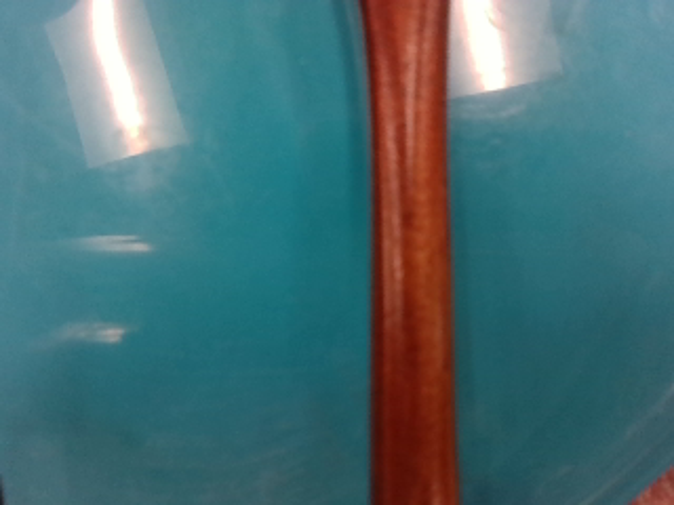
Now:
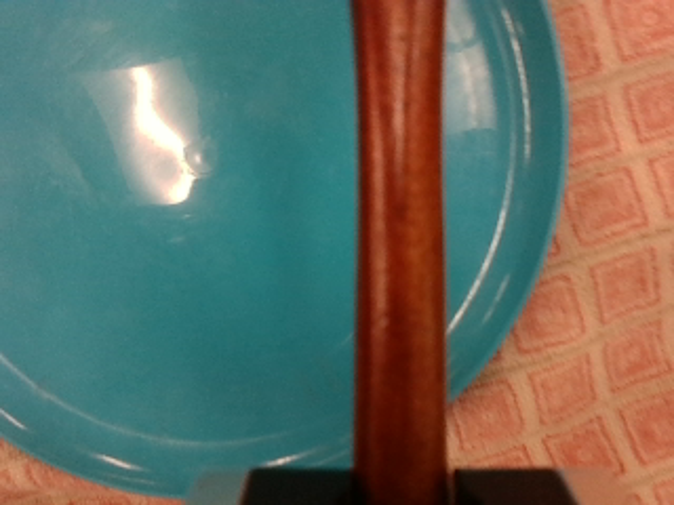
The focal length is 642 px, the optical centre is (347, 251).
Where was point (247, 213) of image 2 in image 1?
[206, 52]
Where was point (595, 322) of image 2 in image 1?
out of view
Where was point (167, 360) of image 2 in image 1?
[28, 373]
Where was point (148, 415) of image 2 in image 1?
out of view
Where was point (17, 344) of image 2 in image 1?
out of view
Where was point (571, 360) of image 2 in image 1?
out of view
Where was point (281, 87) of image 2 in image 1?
out of view
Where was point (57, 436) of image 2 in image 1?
out of view
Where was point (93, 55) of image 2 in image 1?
out of view
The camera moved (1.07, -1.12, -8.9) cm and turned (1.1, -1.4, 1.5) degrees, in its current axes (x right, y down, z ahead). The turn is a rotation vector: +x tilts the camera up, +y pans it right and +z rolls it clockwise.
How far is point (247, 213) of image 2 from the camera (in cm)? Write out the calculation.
Same point in image 1: (206, 52)
Lens distortion: small
Corrected for the turn = (206, 52) rotated by (-1.1, 1.4, -1.5) degrees = (218, 70)
Shift in y = 70 - 213 = -143 px
Pixels from centre = 70 - 251 = -181 px
Depth = (focal length × move down - pixels from centre × move ahead) / shift = (642 × (-1.12) - (-181) × (-8.9)) / (-143) = (-719.04 - 1610.9) / (-143) = -2329.94 / (-143) = 16.3 cm
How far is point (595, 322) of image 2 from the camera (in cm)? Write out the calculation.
Same point in image 1: out of view, so can't triangulate
Estimated depth ≈ 16.9 cm
